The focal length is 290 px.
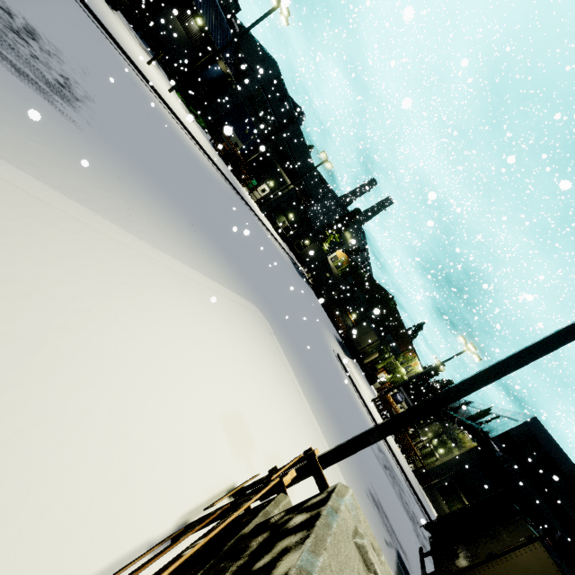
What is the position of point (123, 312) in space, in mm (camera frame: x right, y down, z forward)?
(-2214, 334, 3883)

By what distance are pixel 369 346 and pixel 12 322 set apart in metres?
32.3

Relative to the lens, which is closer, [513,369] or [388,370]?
[513,369]

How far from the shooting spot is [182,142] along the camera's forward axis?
1636cm

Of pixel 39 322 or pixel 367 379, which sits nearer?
pixel 39 322

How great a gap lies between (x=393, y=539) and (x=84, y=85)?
56.2ft

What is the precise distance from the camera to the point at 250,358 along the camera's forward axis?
691 centimetres

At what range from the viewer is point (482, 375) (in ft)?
12.4

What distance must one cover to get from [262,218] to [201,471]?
30405 mm

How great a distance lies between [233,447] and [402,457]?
25.0m

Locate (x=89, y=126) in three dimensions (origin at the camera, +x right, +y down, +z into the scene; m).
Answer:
(-4.68, -3.81, 6.80)

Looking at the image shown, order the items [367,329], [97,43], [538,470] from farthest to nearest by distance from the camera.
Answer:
[367,329] → [538,470] → [97,43]

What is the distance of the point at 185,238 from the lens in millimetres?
8305

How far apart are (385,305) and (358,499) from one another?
40.7 m

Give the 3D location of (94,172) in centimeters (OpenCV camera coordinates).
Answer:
(-390, -232, 582)

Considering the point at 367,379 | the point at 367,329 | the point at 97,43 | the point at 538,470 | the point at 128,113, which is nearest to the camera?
the point at 128,113

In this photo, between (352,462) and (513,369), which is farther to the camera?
(352,462)

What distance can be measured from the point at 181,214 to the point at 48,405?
25.0 feet

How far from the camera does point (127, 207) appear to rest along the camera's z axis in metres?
6.23

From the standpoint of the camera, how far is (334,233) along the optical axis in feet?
173

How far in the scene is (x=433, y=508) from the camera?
946 inches

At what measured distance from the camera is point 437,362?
41.5m

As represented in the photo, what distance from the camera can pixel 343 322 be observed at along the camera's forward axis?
48.7 m
